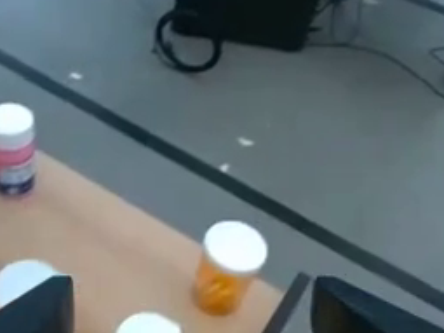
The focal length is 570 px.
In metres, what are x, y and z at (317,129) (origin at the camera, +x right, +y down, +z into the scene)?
(0.359, -0.137, 2.269)

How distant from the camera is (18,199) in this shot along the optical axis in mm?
475

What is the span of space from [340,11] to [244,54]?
0.687 meters

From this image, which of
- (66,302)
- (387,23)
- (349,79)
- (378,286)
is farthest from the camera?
(387,23)

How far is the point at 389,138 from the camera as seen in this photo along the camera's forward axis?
2.321 meters

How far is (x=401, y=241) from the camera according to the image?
6.362 feet

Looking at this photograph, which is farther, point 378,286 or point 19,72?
point 19,72

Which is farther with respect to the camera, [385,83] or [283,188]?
[385,83]

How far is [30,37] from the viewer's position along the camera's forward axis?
2375 mm

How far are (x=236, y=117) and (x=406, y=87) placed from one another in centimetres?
84.0

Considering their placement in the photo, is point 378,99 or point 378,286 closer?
point 378,286

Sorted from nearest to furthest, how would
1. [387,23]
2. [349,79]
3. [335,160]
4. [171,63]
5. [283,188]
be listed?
[283,188], [335,160], [171,63], [349,79], [387,23]

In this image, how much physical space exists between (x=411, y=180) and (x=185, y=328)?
1.882m

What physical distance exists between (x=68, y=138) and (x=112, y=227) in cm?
157.1

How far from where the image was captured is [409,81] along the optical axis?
8.693 ft

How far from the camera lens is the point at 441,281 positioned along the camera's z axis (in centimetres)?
185.0

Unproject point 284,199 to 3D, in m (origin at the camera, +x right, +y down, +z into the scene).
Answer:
(0.205, 0.115, 1.966)

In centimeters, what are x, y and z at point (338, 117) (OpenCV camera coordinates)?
(45.2, -18.9, 234.9)

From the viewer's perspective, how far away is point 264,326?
0.440 meters

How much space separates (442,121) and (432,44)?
587 millimetres

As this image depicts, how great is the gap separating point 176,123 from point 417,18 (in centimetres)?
156.3

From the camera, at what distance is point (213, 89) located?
2325mm

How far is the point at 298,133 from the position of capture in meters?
2.236
